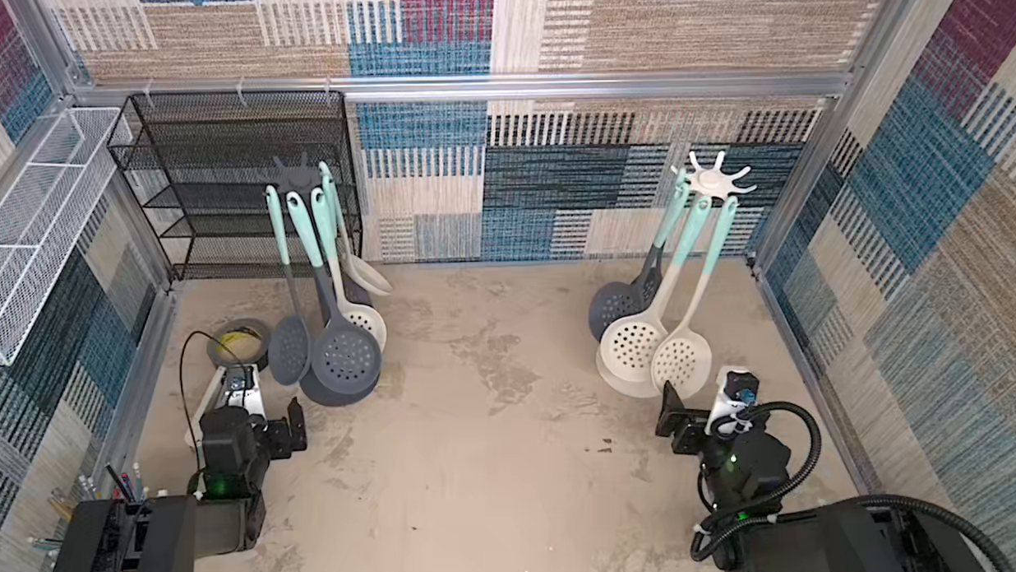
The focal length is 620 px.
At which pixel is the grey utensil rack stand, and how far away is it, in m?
(299, 179), 0.762 m
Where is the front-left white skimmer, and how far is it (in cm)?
(362, 323), 95.4 cm
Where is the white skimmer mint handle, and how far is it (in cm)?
(368, 276), 106.5 cm
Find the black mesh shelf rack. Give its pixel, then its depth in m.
(201, 161), 1.082 m
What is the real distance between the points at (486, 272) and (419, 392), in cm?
31.1
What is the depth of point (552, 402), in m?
1.038
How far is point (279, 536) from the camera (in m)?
0.898
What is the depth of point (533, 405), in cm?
103.5
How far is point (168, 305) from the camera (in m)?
1.206
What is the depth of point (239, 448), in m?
0.741
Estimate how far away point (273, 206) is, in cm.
75.6
